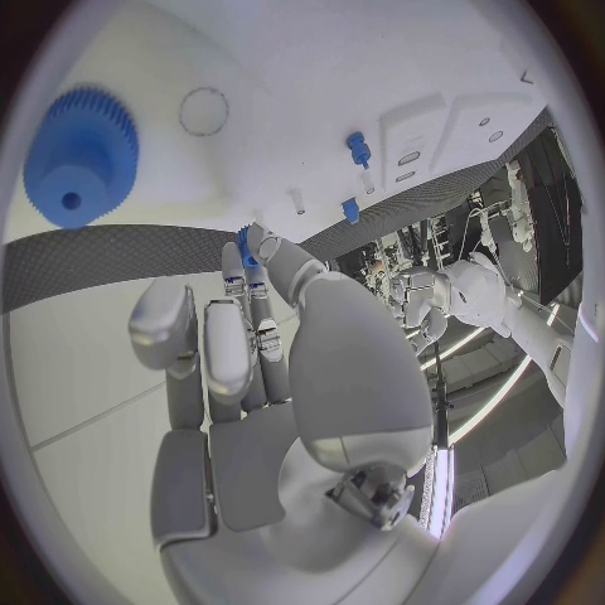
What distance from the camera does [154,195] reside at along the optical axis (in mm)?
79

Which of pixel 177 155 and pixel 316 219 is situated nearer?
pixel 177 155

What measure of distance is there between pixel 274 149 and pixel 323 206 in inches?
4.58

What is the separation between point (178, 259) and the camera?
0.176 metres

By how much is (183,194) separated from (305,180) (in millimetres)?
100

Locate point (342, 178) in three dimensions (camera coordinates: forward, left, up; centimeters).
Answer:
(15.0, -4.6, 9.9)

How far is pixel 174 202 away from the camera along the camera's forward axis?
94 millimetres

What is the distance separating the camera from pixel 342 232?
13.60 inches

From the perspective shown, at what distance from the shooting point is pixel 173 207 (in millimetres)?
98

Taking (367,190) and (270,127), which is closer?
(270,127)

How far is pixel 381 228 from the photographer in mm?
426

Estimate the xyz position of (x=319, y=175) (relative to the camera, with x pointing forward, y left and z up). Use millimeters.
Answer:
(137, -21, 91)

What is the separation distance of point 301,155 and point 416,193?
25.6 cm

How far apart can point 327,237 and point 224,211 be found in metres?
0.256

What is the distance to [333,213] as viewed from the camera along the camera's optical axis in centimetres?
22.9

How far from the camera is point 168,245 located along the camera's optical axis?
0.142m

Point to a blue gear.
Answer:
[81, 151]
